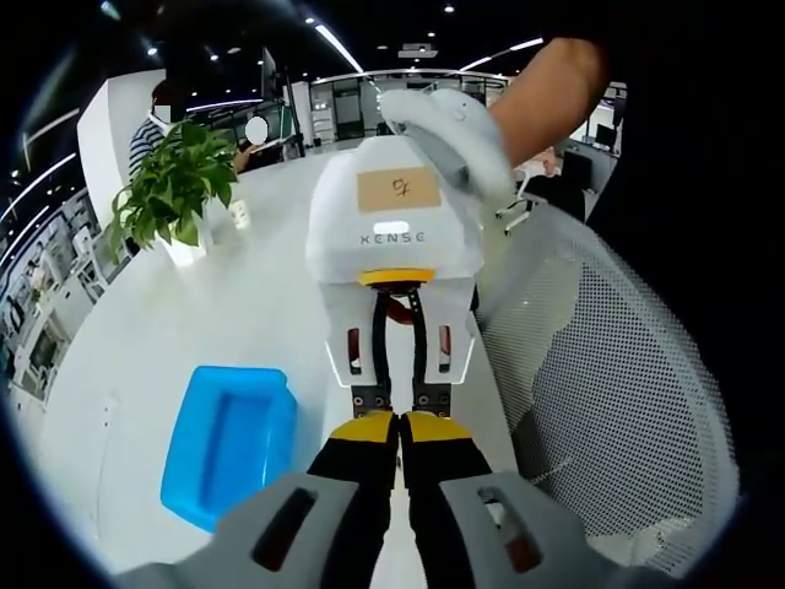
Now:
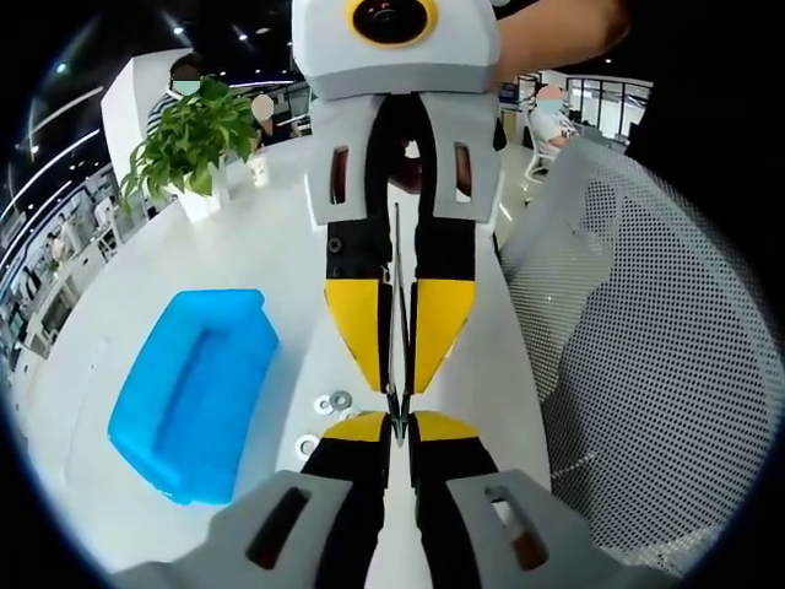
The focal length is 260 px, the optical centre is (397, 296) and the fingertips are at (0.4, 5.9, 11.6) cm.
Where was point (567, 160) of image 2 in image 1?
[537, 223]
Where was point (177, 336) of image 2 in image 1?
[204, 407]
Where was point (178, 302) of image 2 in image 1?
[200, 377]
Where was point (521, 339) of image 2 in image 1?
[493, 378]
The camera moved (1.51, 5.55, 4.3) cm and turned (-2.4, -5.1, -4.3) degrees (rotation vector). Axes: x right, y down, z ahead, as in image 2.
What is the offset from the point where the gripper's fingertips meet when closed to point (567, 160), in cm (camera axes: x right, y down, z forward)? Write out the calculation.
In image 1: (537, 223)
Lens distortion: too large to triangulate
Estimated depth ≈ 18.5 cm
Right of the camera ≈ 16.4 cm
Down from the camera ≈ -13.1 cm
Offset = (right, down, depth) - fingertips = (16.4, -13.1, 18.5) - (0.4, 5.9, 11.6) = (16.0, -19.0, 6.9) cm
Between the fingers? no
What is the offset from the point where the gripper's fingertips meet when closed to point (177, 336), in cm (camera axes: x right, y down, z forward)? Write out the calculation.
In image 1: (204, 407)
Lens distortion: too large to triangulate
Estimated depth ≈ 18.3 cm
Right of the camera ≈ -21.5 cm
Down from the camera ≈ 4.0 cm
Offset = (right, down, depth) - fingertips = (-21.5, 4.0, 18.3) - (0.4, 5.9, 11.6) = (-21.9, -1.9, 6.7) cm
Between the fingers? no
